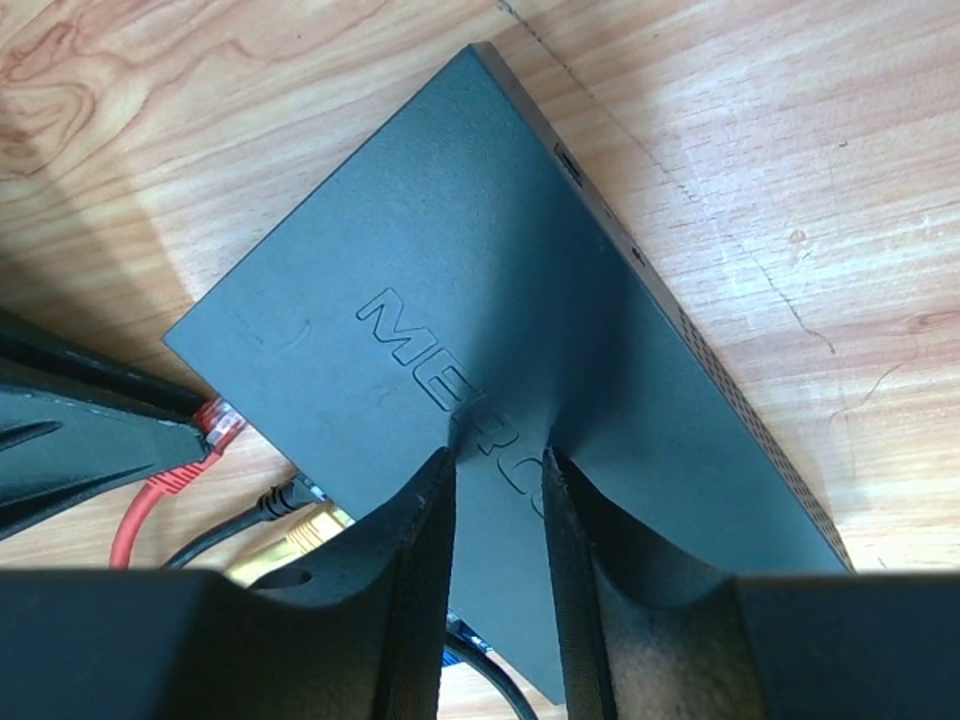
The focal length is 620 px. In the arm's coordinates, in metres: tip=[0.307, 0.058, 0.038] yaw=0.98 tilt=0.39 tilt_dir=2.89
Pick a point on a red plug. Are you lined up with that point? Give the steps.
Red plug: pixel (218, 426)
Spot straight below the gripper: (501, 462)
Gap right in the image ≈ -0.085 m
Gap up in the image ≈ -0.008 m (as if seen from straight overhead; perspective puts the point's pixel above the landing spot)
Image right, in the arm's axes = (cos(yaw), sin(yaw)) = (cos(0.98), sin(0.98)) = (0.557, 0.830)
Image up, in the arm's axes = (-sin(yaw), cos(yaw)) = (-0.830, 0.557)
Move = gap right × image right + gap up × image up = -0.085 × (0.557, 0.830) + (-0.008) × (-0.830, 0.557) = (-0.041, -0.075) m
New position = tip + move = (0.307, 0.058) + (-0.041, -0.075) = (0.266, -0.017) m
Length of the move = √((-0.041)² + (-0.075)²) = 0.085 m
Lined up (within 0.02 m)? 0.085 ≥ 0.02, so no
